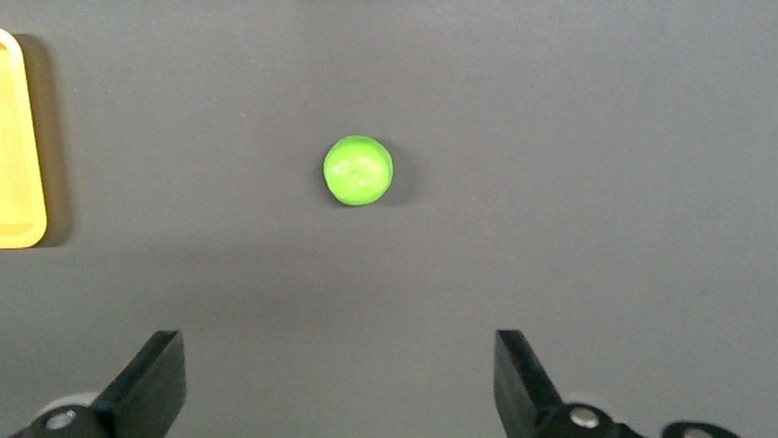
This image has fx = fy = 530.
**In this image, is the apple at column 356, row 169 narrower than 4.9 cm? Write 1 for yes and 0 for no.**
0

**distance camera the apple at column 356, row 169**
56.7 cm.

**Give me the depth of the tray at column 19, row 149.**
65.1 cm.

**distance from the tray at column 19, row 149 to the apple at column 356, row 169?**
42.9 cm.

